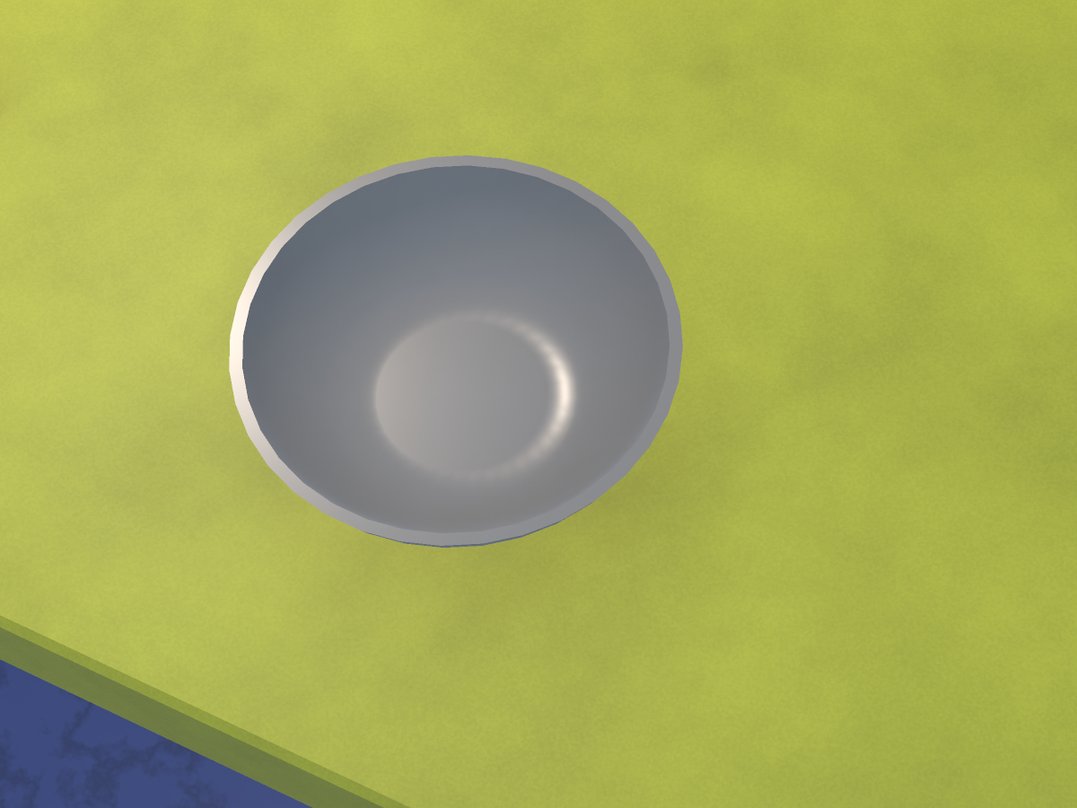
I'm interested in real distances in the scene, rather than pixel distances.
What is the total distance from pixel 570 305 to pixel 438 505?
0.061m

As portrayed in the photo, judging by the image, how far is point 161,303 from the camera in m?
0.562

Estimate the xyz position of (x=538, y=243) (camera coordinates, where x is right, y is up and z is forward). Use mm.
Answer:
(0, 39, 550)

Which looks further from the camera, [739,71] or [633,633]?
[739,71]

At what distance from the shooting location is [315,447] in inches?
20.79

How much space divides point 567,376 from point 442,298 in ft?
0.123

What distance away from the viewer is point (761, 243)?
566 mm

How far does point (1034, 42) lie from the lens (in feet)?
1.949

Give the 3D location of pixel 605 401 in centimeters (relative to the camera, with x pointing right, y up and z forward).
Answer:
(1.6, 0.1, 53.5)

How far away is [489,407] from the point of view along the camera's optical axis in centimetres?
54.0

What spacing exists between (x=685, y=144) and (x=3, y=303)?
0.175 metres

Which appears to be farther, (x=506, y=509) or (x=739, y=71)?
(x=739, y=71)

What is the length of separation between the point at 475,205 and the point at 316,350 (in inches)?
2.05

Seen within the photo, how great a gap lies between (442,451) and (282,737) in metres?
0.077

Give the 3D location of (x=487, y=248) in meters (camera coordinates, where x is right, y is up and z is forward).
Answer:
(-0.012, 0.038, 0.554)

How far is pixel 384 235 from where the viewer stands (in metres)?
0.550

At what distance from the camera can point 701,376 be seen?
0.548m

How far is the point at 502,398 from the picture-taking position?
54.1cm

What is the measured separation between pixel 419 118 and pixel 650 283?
93 mm

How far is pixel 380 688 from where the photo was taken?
0.510 meters

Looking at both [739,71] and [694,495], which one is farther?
[739,71]
